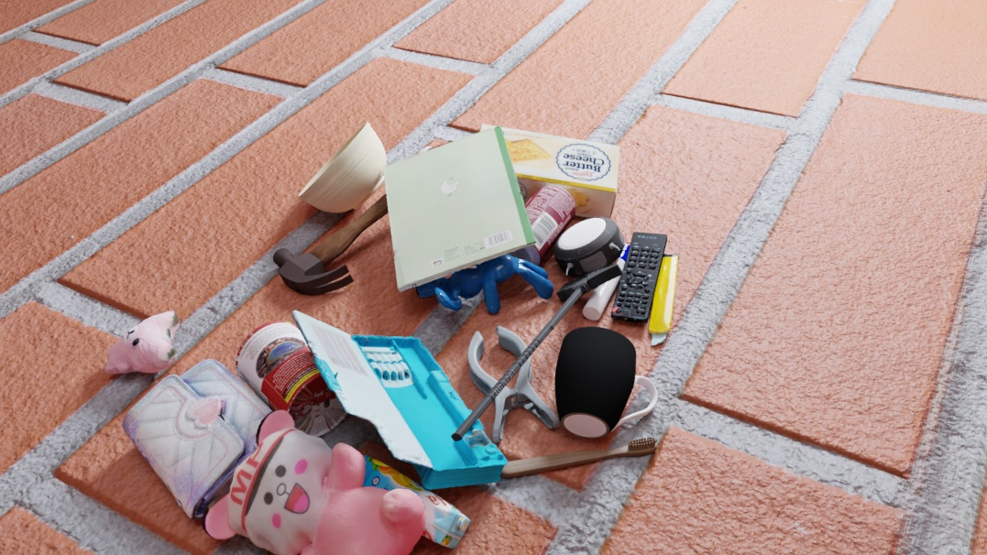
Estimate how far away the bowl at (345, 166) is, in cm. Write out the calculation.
Edges: (309, 204), (378, 135)
Real size ≈ 14.4 cm
Size in pixels = √((378 − 309)² + (204 − 135)²) = 98 px
Focal length ≈ 840 px
Depth = focal length × real size ÷ size in pixels = 840 × 14.4 ÷ 98 = 123.4 cm
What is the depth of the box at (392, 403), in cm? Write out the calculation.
Edges: (293, 312), (499, 478)
Real size ≈ 27.8 cm
Size in pixels = √((499 − 293)² + (478 − 312)²) = 265 px
Depth = focal length × real size ÷ size in pixels = 840 × 27.8 ÷ 265 = 88.1 cm
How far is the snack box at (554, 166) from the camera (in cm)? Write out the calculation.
Edges: (511, 162), (618, 180)
Real size ≈ 15.6 cm
Size in pixels = √((618 − 511)² + (180 − 162)²) = 109 px
Depth = focal length × real size ÷ size in pixels = 840 × 15.6 ÷ 109 = 120.2 cm
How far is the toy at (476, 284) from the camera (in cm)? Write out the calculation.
Edges: (421, 297), (535, 264)
Real size ≈ 15.0 cm
Size in pixels = √((535 − 421)² + (297 − 264)²) = 119 px
Depth = focal length × real size ÷ size in pixels = 840 × 15.0 ÷ 119 = 105.9 cm
